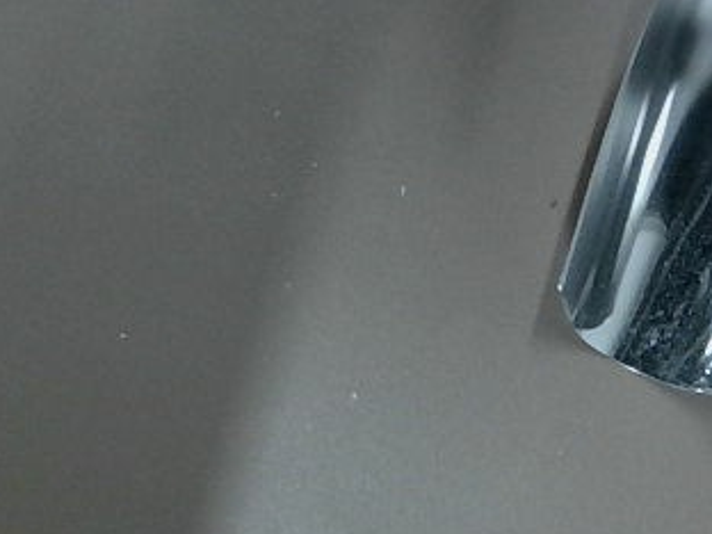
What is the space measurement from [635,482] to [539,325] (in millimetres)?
57

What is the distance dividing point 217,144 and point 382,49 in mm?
56

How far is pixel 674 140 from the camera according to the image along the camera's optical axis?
291 millimetres

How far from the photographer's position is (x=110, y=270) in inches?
12.78

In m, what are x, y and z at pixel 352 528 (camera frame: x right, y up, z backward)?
(-0.001, -0.079, -0.327)

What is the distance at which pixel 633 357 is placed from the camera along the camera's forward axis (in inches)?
12.25

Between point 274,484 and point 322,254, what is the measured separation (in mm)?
71

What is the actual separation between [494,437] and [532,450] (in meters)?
0.013

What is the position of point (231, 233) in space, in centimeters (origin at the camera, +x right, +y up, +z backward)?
(-3.6, 1.0, -32.2)

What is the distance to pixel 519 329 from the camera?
0.319 metres

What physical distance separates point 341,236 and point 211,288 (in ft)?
0.136

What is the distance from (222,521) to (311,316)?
0.067m

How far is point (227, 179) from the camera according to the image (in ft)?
1.051

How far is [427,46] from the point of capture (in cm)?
31.3

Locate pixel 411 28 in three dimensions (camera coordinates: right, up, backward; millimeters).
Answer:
(17, 71, -313)

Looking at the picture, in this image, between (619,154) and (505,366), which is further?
(505,366)

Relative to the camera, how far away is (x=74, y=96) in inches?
12.62

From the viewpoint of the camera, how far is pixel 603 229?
303 mm

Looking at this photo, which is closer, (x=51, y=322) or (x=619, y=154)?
(x=619, y=154)

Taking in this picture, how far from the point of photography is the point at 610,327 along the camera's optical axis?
1.018 ft
